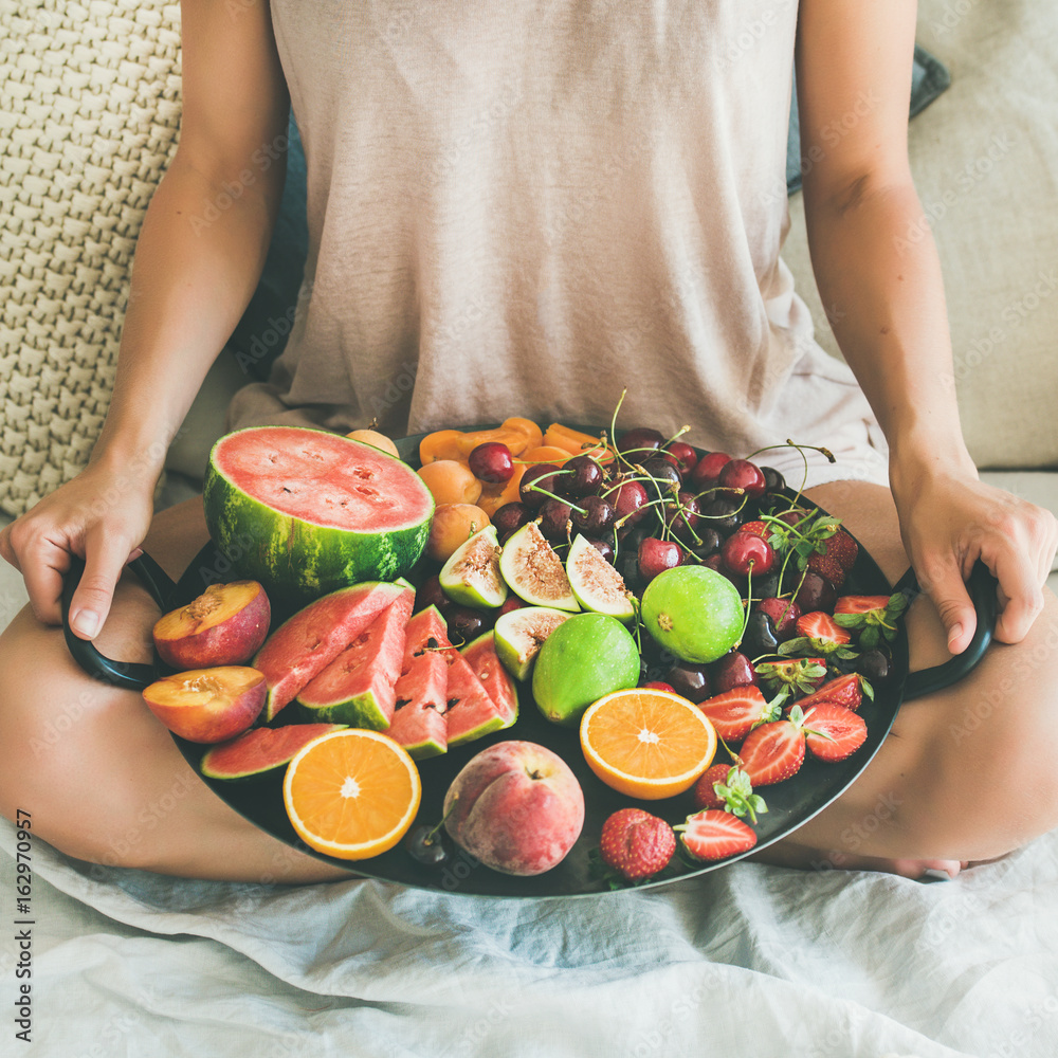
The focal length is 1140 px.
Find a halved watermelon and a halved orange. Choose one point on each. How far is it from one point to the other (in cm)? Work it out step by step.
Halved watermelon: at (313, 509), depth ≈ 69.1 cm
Halved orange: at (351, 794), depth ≈ 58.0 cm
Difference in the image plane ≈ 15.3 cm
Depth difference = 69.1 − 58.0 = 11.1 cm
Distance = √(difference in the image plane² + depth difference²) = √(15.3² + 11.1²) = 18.9 cm
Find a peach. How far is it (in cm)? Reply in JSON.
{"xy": [515, 808], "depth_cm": 55.8}
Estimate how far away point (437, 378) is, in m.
0.916
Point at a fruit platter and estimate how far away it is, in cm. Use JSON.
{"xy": [521, 651], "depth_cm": 65.9}
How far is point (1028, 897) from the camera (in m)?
0.739
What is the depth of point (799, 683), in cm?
64.3
